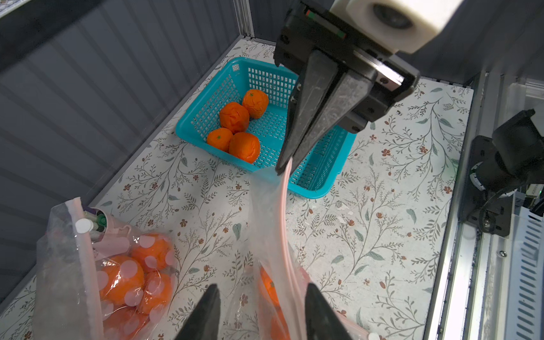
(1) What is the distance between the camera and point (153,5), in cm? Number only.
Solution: 50.9
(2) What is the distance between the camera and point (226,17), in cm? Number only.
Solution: 73.5
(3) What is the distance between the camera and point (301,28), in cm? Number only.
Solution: 14.5
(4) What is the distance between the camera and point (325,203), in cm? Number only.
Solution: 45.7
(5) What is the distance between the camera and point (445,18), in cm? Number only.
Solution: 8.6
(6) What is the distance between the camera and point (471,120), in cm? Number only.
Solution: 51.5
